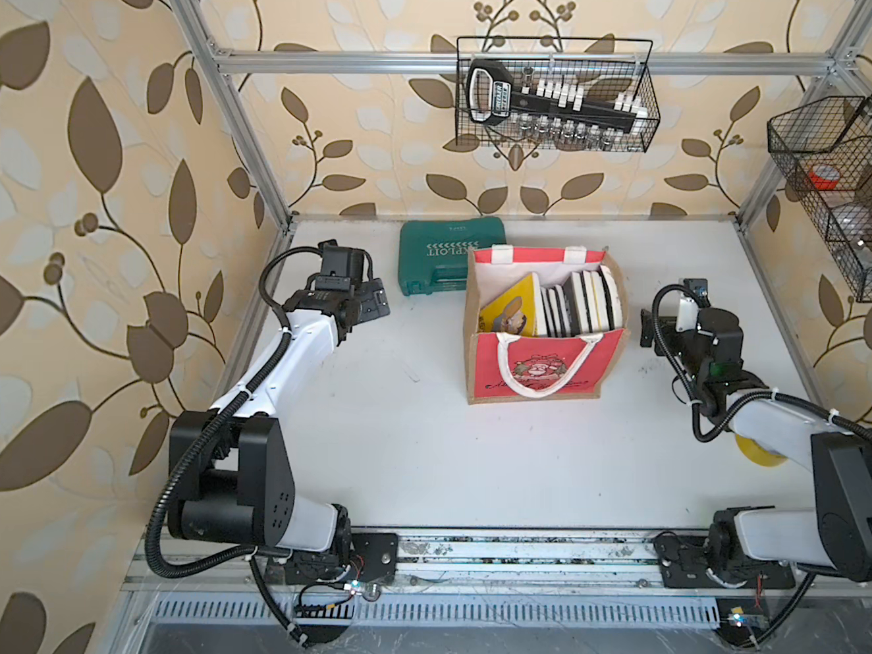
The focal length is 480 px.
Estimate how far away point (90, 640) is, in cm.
67.8
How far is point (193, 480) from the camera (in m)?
0.43
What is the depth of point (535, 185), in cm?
118.1
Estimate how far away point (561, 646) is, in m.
0.69
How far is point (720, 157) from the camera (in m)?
1.11
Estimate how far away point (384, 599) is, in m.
0.72
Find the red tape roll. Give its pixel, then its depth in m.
(822, 176), 0.818 m
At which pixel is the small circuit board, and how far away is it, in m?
(743, 620), 0.706 m
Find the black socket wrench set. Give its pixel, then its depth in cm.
(547, 112), 86.6 cm
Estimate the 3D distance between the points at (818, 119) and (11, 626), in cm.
144.5
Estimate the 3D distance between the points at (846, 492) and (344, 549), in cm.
60.3
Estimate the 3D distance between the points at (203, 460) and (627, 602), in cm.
62.6
